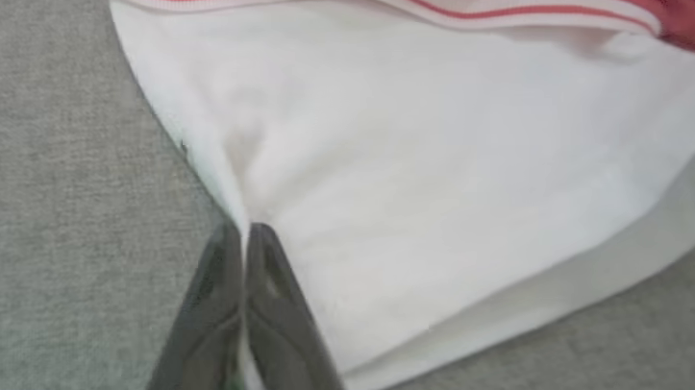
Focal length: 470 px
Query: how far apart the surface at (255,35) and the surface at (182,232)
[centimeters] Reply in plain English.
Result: The distance separating the surface at (255,35) and the surface at (182,232) is roughly 6.7 centimeters.
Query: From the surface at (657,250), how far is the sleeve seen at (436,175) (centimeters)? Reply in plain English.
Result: Going straight from the surface at (657,250) to the sleeve seen at (436,175) covers 5.1 centimeters.
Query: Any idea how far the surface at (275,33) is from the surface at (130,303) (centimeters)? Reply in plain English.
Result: The distance of the surface at (275,33) from the surface at (130,303) is about 8.7 centimeters.
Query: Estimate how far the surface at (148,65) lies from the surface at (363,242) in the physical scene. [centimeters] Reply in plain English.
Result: The surface at (363,242) and the surface at (148,65) are 7.1 centimeters apart.
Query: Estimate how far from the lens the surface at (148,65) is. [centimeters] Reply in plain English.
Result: The camera's distance to the surface at (148,65) comes out to 11.6 centimeters.
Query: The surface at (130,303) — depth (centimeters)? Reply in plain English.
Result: The surface at (130,303) has a depth from the camera of 8.4 centimeters.
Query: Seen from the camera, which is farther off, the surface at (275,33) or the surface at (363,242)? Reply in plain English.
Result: Of the surface at (275,33) and the surface at (363,242), the one sitting further away is the surface at (275,33).
